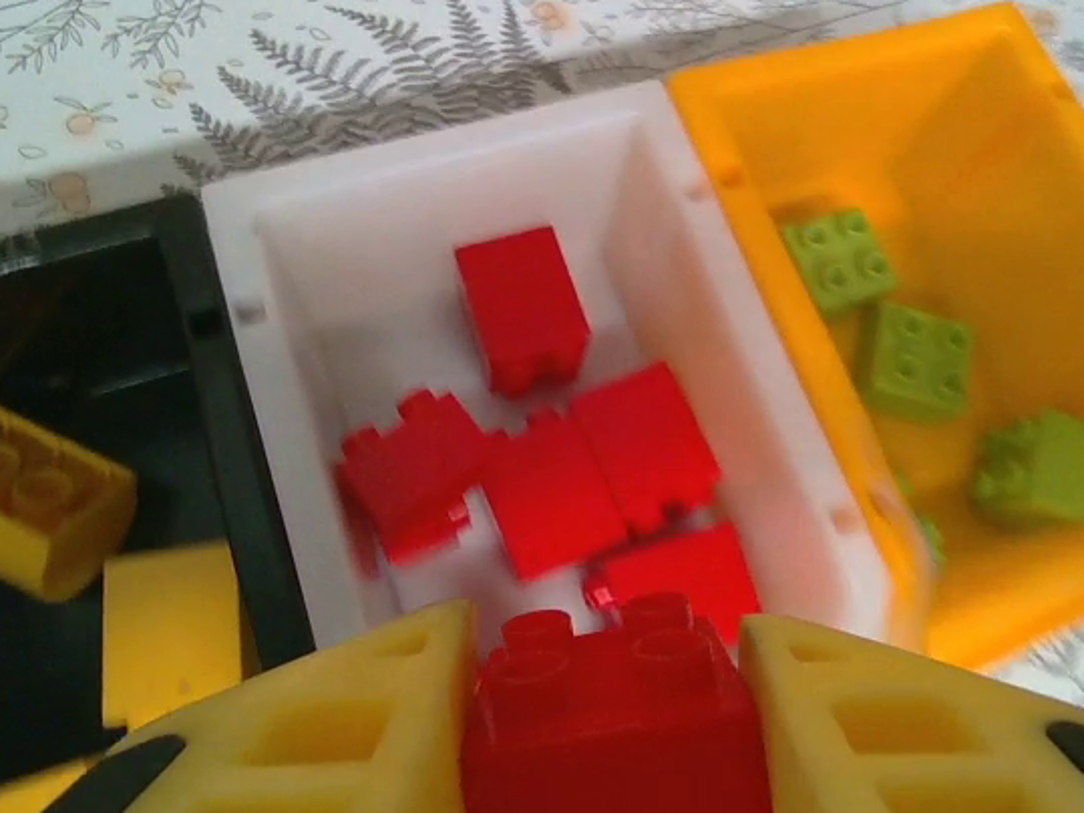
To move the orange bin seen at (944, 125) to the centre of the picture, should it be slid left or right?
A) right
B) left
B) left
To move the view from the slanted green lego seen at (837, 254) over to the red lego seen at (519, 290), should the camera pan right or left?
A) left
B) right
A) left
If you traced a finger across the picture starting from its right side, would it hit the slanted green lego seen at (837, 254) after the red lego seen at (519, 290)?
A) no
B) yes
A) no
